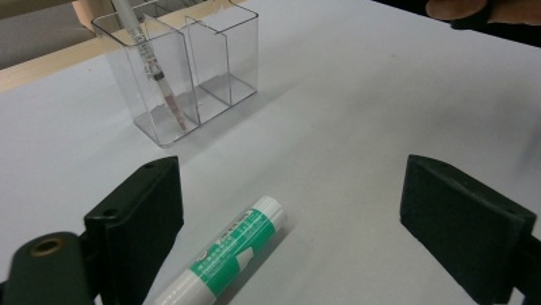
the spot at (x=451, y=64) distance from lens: 38 cm
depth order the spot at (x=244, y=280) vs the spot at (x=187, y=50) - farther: The spot at (x=187, y=50)
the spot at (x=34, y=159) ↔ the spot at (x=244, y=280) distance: 22 cm
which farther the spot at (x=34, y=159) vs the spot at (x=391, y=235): The spot at (x=34, y=159)
